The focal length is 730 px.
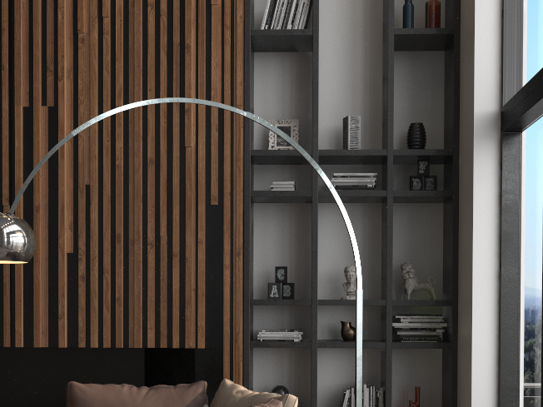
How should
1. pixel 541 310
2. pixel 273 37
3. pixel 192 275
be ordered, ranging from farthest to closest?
pixel 273 37
pixel 192 275
pixel 541 310

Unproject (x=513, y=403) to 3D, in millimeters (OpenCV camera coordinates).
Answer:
(1492, 1222, 4345)

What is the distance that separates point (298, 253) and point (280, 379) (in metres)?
0.93

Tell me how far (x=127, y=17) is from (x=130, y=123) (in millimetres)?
703

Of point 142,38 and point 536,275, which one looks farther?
point 142,38

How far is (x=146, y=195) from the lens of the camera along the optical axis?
4.94m

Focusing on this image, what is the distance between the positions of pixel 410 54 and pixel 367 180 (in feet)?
3.44

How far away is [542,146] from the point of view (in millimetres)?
4107

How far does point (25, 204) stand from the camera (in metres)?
4.97

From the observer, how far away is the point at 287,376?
5208 mm

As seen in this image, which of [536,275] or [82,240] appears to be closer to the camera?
[536,275]

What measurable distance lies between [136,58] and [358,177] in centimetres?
168

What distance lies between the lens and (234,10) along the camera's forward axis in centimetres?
507

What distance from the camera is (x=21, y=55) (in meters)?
5.08

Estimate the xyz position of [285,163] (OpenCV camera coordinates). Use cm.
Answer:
(10, -28, 537)

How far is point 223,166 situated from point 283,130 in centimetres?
62

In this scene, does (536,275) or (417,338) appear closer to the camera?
(536,275)

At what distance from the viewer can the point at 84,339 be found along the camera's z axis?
15.8 ft

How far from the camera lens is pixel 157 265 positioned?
4.87m

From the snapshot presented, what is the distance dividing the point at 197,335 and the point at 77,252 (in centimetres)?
98

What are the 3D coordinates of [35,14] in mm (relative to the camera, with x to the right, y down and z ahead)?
(-1564, -1233, 5098)

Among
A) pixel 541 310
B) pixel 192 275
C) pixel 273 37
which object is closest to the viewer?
pixel 541 310

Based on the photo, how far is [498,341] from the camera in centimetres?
443
